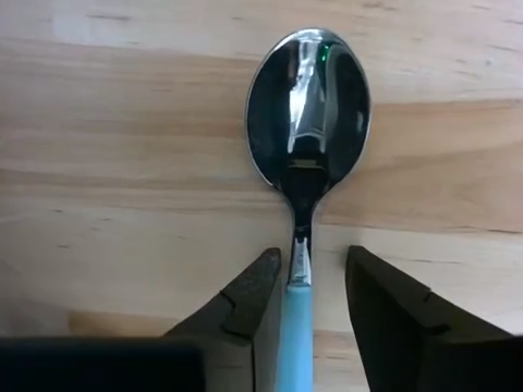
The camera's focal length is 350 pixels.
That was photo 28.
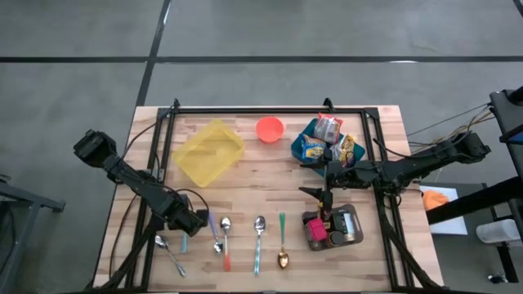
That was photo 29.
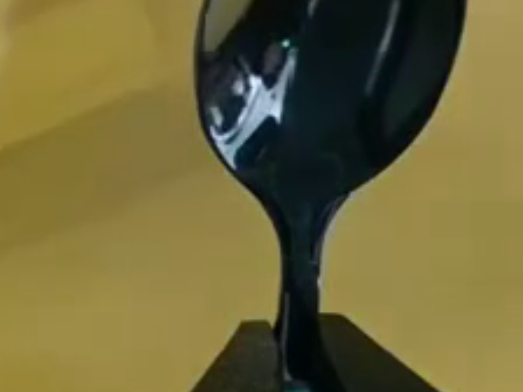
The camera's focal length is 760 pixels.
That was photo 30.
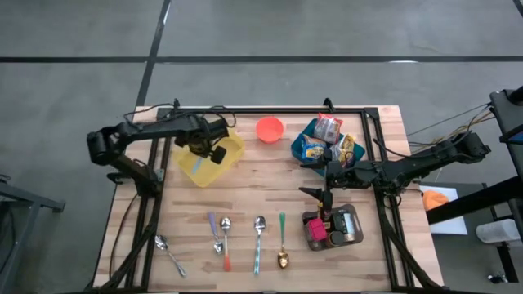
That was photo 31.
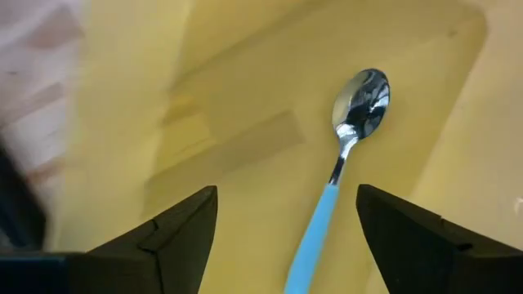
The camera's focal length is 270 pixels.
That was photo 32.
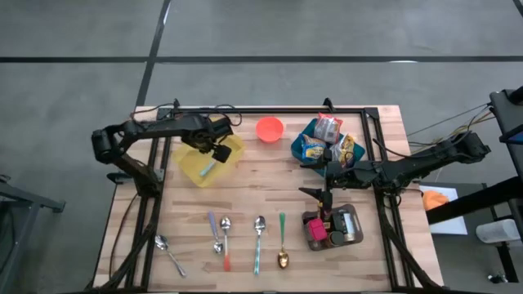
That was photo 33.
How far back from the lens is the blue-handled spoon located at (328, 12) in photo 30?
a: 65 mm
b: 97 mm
b: 97 mm
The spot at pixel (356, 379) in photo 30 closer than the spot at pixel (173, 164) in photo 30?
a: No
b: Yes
b: Yes
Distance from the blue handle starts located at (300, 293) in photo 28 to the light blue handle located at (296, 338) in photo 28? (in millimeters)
15 mm
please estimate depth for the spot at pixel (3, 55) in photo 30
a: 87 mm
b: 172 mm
b: 172 mm
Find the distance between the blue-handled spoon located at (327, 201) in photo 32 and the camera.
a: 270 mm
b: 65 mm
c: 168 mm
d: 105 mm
c: 168 mm
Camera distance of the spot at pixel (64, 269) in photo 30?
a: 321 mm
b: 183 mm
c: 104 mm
b: 183 mm
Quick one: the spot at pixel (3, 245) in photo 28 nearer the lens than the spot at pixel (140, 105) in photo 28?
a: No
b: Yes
a: No
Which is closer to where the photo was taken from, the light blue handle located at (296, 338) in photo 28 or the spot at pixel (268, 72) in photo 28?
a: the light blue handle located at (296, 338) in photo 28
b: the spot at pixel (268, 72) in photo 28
b: the spot at pixel (268, 72) in photo 28
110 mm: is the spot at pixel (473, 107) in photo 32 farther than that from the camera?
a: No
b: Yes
b: Yes
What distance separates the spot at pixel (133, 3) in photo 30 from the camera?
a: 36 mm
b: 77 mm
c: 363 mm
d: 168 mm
d: 168 mm
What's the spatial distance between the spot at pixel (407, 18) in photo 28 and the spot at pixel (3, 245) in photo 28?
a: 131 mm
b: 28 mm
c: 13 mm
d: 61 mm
a: 131 mm
